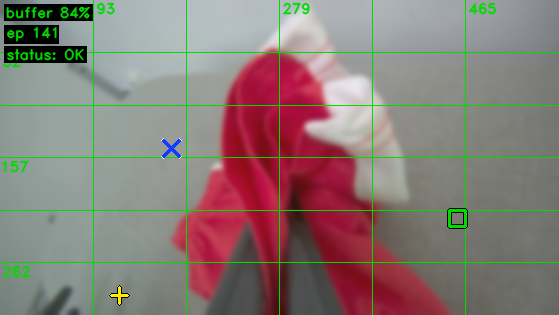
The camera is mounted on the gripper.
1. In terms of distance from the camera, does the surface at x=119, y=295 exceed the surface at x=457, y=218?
Yes
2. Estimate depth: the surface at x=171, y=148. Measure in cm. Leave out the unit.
36.5
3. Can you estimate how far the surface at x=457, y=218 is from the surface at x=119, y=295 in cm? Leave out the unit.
41.6
